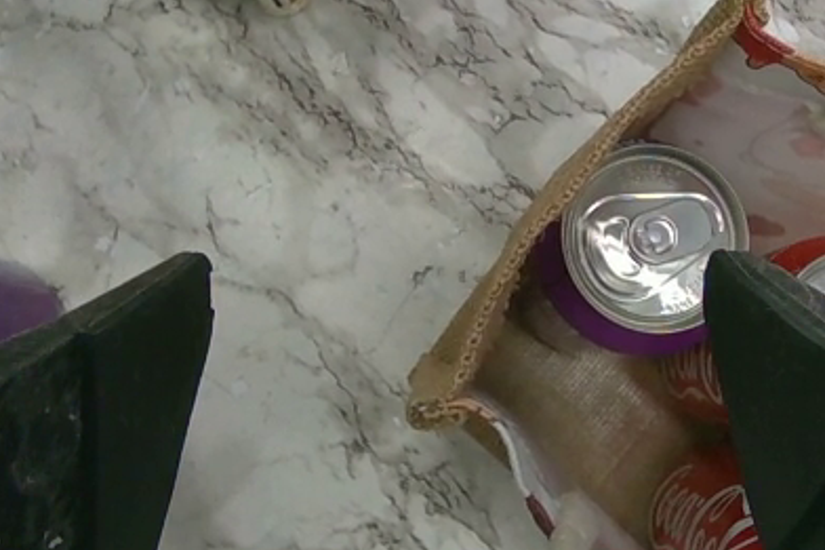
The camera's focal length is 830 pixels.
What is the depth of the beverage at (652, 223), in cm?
23.7
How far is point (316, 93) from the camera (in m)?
0.36
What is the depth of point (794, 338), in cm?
10.6
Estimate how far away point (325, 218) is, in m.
0.34
